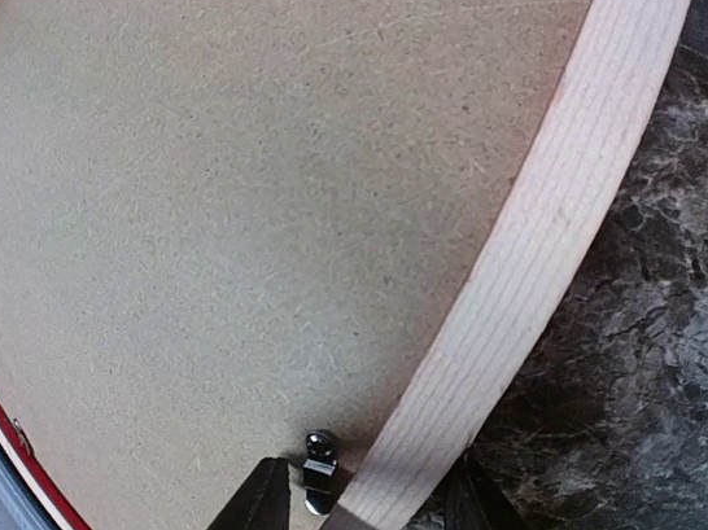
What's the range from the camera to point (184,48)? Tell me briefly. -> The photo places point (184,48) at a depth of 110 mm.
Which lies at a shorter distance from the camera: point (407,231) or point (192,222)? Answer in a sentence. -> Between point (407,231) and point (192,222), the one that comes first in depth is point (407,231).
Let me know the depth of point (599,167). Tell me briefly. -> The distance between the lens and point (599,167) is 63 mm.
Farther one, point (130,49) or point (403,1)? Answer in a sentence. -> Between point (130,49) and point (403,1), the object deeper in the scene is point (130,49).
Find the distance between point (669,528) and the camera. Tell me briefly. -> The range from the camera to point (669,528) is 77 mm.
